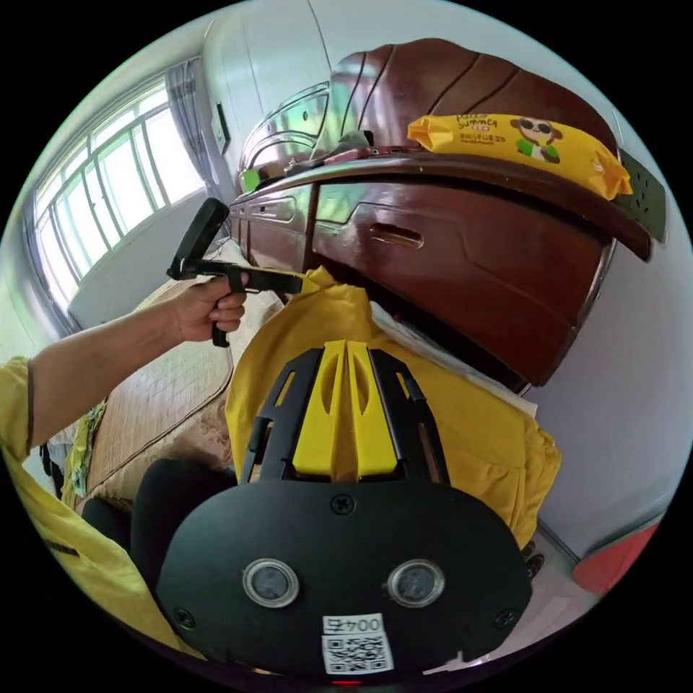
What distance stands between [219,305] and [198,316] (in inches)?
1.38

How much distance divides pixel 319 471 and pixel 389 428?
30 millimetres

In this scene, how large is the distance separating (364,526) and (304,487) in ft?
0.06

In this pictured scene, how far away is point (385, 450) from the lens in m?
0.06

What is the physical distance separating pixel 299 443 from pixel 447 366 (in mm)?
198

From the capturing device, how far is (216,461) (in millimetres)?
451

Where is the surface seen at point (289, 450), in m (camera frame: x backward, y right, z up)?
(-0.063, -0.020, -0.035)

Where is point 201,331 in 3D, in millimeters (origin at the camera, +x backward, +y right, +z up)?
(-256, -218, 28)

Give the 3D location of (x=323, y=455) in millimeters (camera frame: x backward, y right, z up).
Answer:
(-63, -8, -36)

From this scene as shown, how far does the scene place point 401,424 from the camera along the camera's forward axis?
72 mm

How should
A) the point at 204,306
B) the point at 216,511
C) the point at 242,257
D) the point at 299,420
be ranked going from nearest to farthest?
the point at 216,511, the point at 299,420, the point at 204,306, the point at 242,257

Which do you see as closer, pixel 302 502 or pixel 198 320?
pixel 302 502

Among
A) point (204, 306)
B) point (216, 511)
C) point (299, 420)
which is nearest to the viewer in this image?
point (216, 511)

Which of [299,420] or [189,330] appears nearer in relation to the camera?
[299,420]

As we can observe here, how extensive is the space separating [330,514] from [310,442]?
28 millimetres

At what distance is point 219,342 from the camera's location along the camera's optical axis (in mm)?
276

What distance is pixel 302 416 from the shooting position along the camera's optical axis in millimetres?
75

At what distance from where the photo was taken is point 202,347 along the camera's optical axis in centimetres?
54.9

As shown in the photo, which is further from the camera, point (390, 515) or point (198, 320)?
point (198, 320)

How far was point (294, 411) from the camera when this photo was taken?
7.7 cm

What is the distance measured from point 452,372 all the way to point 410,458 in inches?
6.88

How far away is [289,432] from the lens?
2.71 inches

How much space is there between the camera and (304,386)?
0.286 feet
